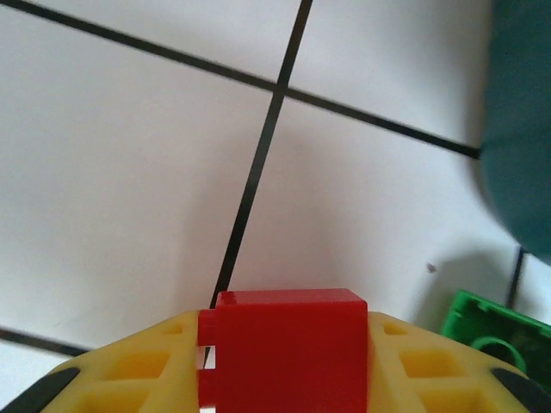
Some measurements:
Query: Looking at this photo, would you say point 300,369 is nearer to the camera than point 114,199? (yes/no)
Result: yes
Query: how far away is the red lego at 287,327 from point 152,377
Result: roughly 0.031m
Query: I'd like to know how much farther point 349,253 is than the red lego at 287,327 from where the camera is.
Result: roughly 0.037m
